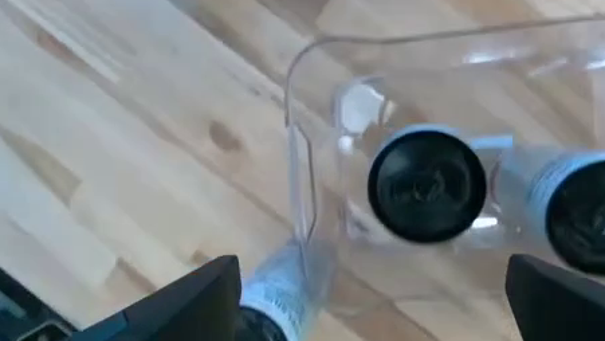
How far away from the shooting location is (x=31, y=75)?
42.6cm

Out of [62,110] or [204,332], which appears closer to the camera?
[204,332]

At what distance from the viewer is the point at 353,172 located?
36.5cm

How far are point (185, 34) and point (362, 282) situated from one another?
26.2 cm

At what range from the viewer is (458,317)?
356 mm

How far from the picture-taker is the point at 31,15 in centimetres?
41.9

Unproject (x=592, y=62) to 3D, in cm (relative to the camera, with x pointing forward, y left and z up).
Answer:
(31.4, -21.8, 8.2)

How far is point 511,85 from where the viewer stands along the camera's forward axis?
1.080 ft

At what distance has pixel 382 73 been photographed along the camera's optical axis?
1.153ft

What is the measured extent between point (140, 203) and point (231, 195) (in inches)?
3.53

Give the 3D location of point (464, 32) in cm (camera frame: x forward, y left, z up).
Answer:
(33.4, -12.6, 10.6)

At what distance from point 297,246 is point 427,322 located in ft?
0.43

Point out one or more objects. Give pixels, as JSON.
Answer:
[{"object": "clear bin", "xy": [464, 50]}]

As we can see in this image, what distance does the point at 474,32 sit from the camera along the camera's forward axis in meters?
0.33

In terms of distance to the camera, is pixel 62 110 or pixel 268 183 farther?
pixel 62 110

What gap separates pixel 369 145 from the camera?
0.36 m

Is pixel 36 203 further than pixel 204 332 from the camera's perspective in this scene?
Yes

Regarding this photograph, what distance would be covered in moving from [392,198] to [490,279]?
203 mm
